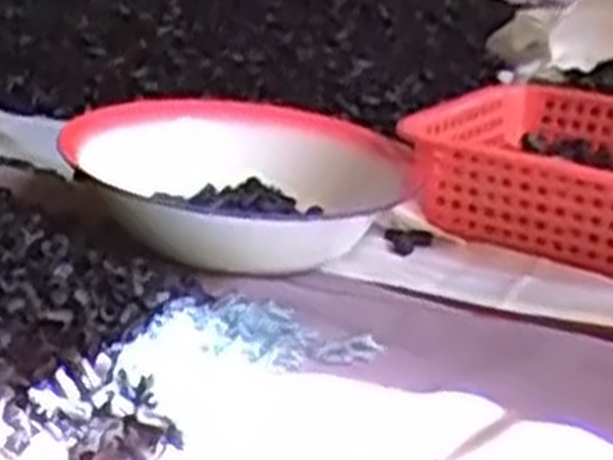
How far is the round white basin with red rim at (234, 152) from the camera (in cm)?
87.1
